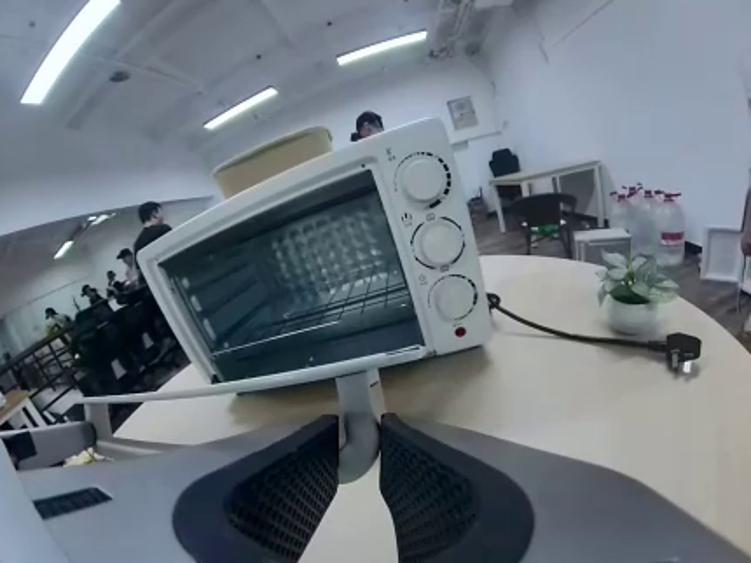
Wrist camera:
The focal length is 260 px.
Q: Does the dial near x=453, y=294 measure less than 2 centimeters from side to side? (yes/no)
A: no
